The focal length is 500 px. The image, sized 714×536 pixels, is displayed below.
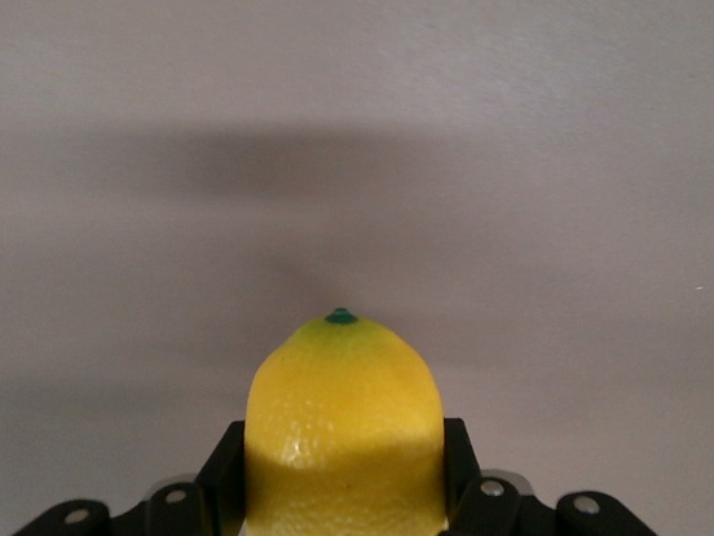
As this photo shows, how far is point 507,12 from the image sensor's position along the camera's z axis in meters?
0.206

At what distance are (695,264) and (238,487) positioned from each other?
22.5 cm

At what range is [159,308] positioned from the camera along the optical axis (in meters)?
0.255

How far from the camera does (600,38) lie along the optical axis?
0.679 feet

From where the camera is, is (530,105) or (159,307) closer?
(530,105)

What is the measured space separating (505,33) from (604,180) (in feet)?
0.263

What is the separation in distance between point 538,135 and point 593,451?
170mm

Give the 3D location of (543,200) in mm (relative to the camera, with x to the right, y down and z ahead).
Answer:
(87, -32, 228)

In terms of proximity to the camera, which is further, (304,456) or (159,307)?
(159,307)

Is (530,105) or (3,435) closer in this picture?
(530,105)

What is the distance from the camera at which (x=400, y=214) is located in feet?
0.767

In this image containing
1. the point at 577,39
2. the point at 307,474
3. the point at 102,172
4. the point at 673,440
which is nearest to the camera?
the point at 307,474

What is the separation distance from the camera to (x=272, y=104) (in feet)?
0.733

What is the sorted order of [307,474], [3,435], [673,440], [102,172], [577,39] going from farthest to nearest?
[3,435], [673,440], [102,172], [577,39], [307,474]

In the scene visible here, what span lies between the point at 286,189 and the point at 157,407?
5.42 inches

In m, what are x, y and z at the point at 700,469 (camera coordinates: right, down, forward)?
(0.187, 0.109, 0.263)

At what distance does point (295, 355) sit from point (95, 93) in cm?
16.7

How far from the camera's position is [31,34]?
221 millimetres

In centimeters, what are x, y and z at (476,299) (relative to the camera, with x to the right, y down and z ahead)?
(5.9, 1.6, 24.3)

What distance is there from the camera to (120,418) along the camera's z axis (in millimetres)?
274

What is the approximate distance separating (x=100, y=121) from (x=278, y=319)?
0.123m

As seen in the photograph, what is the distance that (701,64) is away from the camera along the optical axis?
8.15 inches

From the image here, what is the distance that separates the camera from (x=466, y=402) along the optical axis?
0.851 ft
